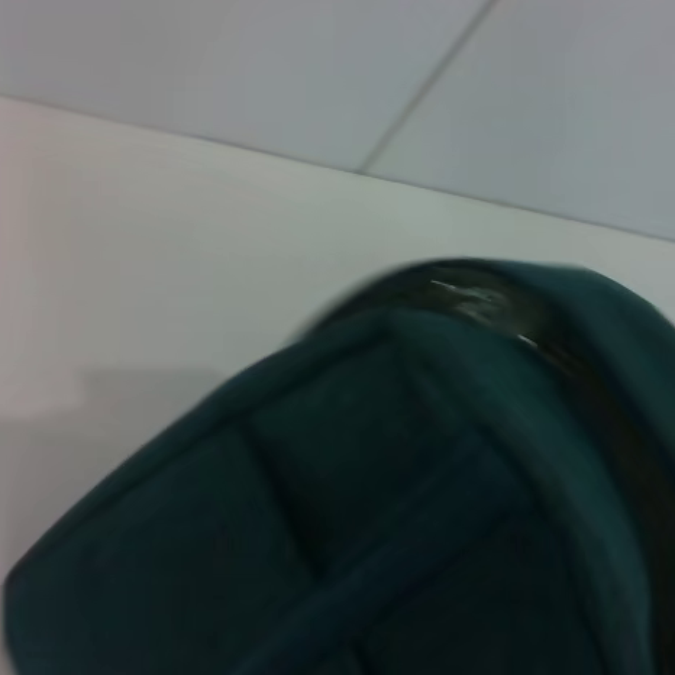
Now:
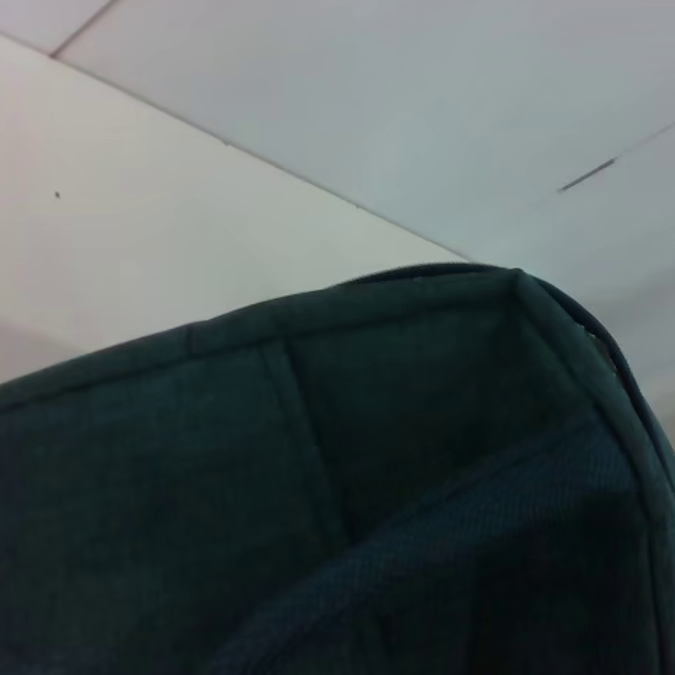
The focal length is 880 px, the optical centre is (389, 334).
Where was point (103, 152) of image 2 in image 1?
[404, 240]
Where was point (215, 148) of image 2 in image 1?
[491, 212]
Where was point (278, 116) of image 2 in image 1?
[541, 173]
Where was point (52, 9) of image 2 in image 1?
[352, 139]
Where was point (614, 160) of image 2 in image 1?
out of view
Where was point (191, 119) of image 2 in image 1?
[468, 193]
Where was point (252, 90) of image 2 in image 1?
[515, 158]
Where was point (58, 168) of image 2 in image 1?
[374, 261]
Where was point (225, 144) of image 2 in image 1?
[499, 206]
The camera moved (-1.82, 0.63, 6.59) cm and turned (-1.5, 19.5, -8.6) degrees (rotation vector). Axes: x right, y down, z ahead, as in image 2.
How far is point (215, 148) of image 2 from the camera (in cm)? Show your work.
In image 1: (491, 212)
Lens distortion: small
Corrected for the turn = (491, 212) rotated by (1.5, -19.5, 8.6) degrees = (208, 180)
Shift in y = 180 - 148 = 32 px
Pixels from centre = 180 - 334 = -154 px
Depth = (focal length * move down - pixels from centre * move ahead) / shift = (880 * 0.63 - (-154) * 6.59) / 32 = (554.4 - (-1014.86)) / 32 = 1569.26 / 32 = 49.0 cm
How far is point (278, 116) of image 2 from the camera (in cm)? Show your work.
In image 1: (541, 173)
Lens distortion: small
Corrected for the turn = (541, 173) rotated by (1.5, -19.5, 8.6) degrees = (264, 152)
Shift in y = 152 - 116 = 36 px
Pixels from centre = 152 - 334 = -182 px
Depth = (focal length * move down - pixels from centre * move ahead) / shift = (880 * 0.63 - (-182) * 6.59) / 36 = (554.4 - (-1199.38)) / 36 = 1753.78 / 36 = 48.7 cm
